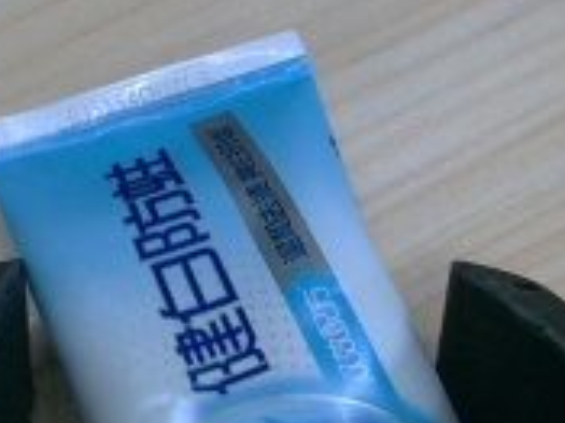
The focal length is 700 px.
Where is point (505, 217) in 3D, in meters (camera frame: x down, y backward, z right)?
(0.001, -0.125, 0.037)

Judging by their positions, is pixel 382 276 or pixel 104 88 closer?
pixel 382 276

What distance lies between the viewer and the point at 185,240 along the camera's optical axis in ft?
0.307

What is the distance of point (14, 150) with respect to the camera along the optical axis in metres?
0.109

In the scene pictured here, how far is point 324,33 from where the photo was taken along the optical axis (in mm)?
136

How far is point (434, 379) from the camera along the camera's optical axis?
0.283 ft

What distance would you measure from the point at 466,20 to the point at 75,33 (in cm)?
7.3

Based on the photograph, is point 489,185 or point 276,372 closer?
point 276,372

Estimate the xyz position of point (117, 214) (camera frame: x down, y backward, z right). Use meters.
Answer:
(0.000, -0.100, -0.024)

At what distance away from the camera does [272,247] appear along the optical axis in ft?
0.317

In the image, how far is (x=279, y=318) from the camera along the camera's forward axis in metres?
0.096

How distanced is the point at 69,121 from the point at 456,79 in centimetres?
7.0

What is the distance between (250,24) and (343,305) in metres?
0.066

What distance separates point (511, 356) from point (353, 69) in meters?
0.067

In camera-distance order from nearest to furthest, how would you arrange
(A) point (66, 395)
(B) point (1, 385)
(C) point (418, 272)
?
(B) point (1, 385) → (A) point (66, 395) → (C) point (418, 272)

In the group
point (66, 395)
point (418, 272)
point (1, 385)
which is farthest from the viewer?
point (418, 272)

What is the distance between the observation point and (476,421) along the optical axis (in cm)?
8.8

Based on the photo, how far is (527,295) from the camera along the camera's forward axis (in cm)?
8.6

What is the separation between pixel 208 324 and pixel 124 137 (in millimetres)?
34

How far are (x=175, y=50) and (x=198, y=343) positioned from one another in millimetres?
61

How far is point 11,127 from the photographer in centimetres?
11.2

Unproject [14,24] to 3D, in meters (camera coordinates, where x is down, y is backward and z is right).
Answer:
(-0.035, -0.128, -0.050)

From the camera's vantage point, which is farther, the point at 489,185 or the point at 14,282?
the point at 489,185
